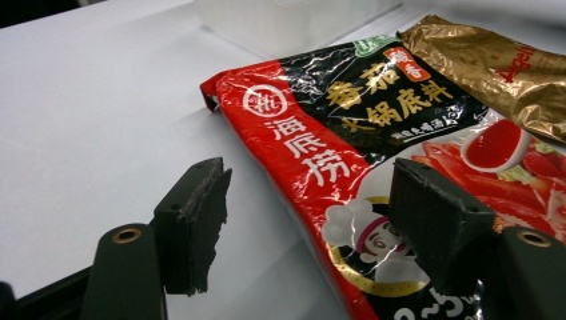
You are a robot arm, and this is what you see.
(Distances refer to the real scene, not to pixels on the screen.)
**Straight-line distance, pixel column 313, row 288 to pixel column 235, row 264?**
Approximately 1.5 in.

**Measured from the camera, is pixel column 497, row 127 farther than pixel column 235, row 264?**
yes

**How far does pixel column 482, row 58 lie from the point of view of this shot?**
Around 8.1 in.

